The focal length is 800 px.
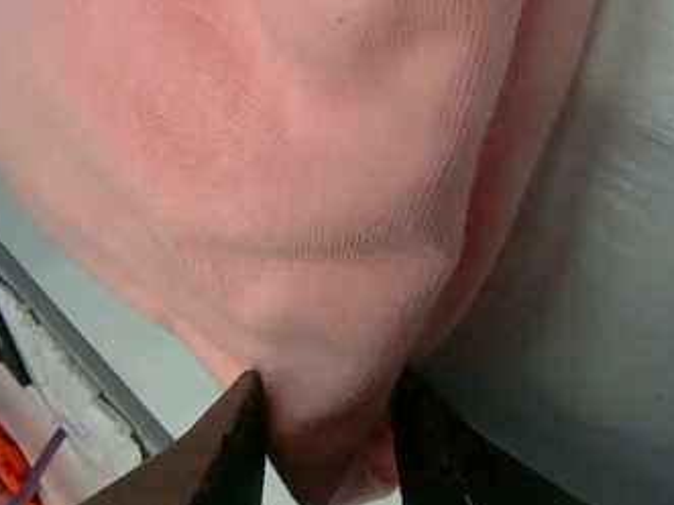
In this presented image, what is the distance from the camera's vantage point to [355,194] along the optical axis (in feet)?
0.302

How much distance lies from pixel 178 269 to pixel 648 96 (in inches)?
2.90

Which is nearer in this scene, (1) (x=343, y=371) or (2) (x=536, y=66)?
(2) (x=536, y=66)

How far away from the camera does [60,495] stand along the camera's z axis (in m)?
0.624

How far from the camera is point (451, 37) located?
0.258ft

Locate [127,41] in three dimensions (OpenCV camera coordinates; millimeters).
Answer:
(-29, -29, 113)

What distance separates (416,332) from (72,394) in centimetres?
27.5

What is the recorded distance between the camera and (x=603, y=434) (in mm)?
112

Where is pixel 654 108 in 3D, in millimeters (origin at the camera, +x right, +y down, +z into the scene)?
(33, -15, 83)

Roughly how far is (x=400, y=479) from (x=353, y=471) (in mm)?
11

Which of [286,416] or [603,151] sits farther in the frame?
[286,416]

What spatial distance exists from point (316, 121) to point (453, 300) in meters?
0.034

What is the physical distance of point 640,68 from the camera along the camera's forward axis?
82mm

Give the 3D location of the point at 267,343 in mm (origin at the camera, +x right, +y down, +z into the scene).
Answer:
(-10, 13, 119)

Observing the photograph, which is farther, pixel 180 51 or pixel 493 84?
pixel 180 51

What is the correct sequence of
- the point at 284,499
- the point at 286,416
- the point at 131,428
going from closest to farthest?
the point at 286,416 → the point at 284,499 → the point at 131,428

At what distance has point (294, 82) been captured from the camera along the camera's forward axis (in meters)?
0.093

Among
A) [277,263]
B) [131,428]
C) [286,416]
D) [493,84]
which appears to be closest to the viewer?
[493,84]

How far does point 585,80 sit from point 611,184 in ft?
0.041

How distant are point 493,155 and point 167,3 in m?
0.047

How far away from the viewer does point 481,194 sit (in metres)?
0.098

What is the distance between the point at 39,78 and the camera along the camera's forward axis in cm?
13.2

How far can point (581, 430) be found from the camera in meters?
0.115
